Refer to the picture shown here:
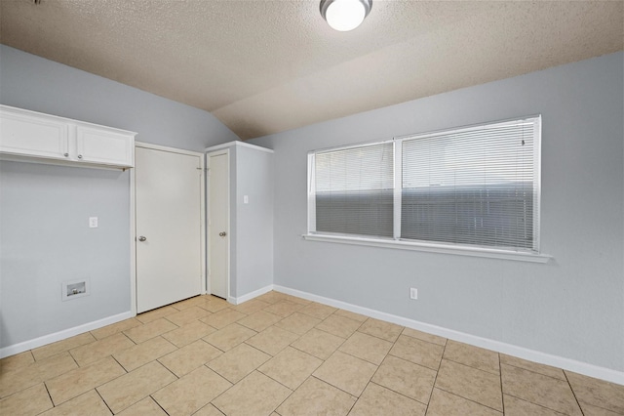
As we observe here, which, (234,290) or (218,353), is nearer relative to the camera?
(218,353)

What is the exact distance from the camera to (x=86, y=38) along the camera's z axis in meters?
2.18

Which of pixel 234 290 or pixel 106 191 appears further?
pixel 234 290

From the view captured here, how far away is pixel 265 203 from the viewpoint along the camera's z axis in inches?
155

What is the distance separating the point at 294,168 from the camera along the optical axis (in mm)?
3799

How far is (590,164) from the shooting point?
2.01m

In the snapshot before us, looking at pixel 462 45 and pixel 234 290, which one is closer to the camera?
pixel 462 45

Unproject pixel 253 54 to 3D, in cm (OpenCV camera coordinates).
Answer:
(-54, -141, 234)

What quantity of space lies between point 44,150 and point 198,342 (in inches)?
87.3

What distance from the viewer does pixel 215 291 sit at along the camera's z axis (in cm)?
377

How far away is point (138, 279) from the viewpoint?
124 inches

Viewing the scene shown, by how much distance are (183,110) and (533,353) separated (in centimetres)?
476

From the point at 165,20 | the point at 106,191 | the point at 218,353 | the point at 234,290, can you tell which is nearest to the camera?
the point at 165,20

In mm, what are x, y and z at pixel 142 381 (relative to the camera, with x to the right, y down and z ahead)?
(-1312, 1342, 1974)

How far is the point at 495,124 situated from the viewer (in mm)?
2352

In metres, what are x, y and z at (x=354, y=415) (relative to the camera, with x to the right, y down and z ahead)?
(0.28, 1.36, 1.67)

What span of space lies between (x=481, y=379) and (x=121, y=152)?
3.92m

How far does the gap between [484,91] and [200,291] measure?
4291 mm

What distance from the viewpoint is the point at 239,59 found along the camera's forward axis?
2.42 m

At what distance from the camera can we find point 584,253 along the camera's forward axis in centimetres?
204

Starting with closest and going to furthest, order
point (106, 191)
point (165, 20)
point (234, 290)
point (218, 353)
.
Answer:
point (165, 20) → point (218, 353) → point (106, 191) → point (234, 290)

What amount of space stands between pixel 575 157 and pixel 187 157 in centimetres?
422

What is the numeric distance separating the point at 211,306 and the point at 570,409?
11.7 ft
